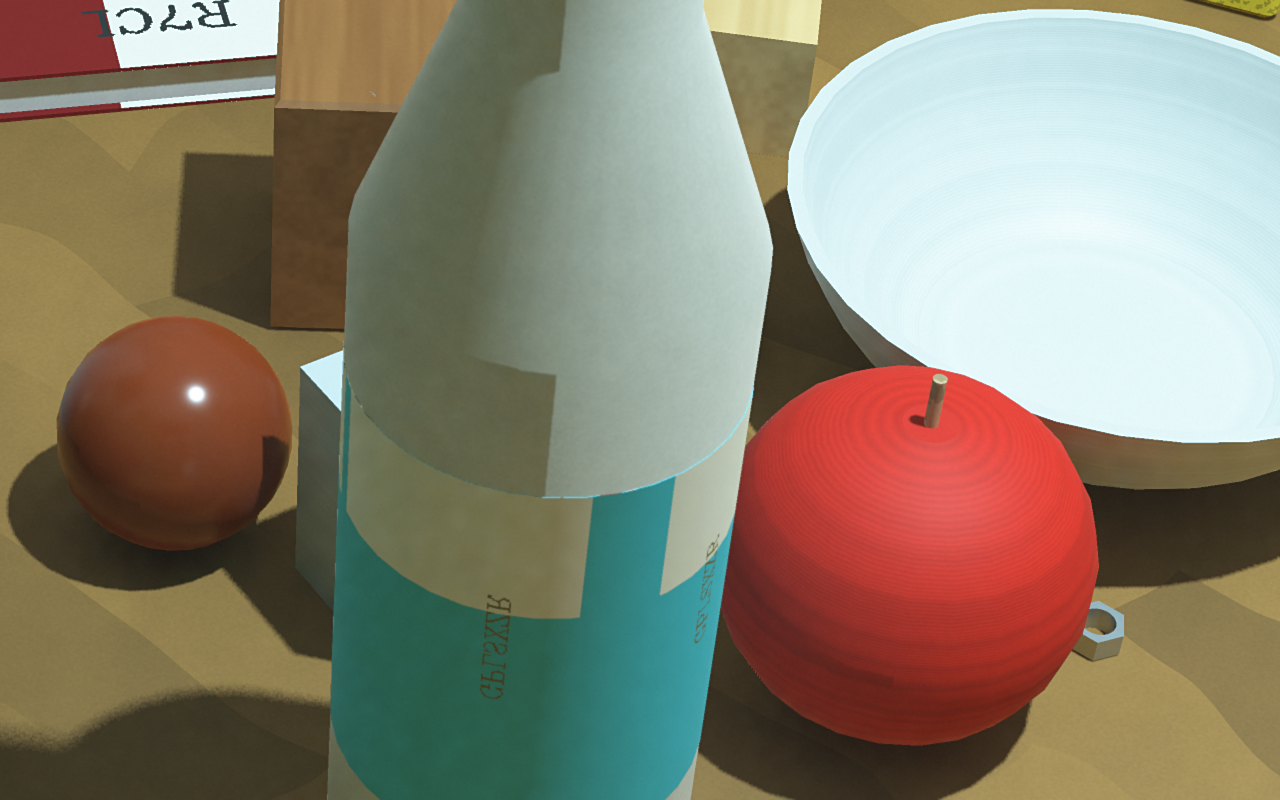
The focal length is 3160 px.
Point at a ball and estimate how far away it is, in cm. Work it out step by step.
Pixel: (174, 433)
Edges: (57, 433), (291, 433)
Size in pixels = 291 - 57 = 234 px
Actual size ≈ 4.2 cm
Distance = focal length * actual size / size in pixels = 3160 * 4.2 / 234 = 56.7 cm
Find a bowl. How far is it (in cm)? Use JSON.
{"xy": [1064, 229], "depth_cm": 67.4}
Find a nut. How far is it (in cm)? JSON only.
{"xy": [1107, 625], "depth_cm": 59.1}
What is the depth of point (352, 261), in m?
0.44
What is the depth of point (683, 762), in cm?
49.9
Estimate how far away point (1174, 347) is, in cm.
65.1
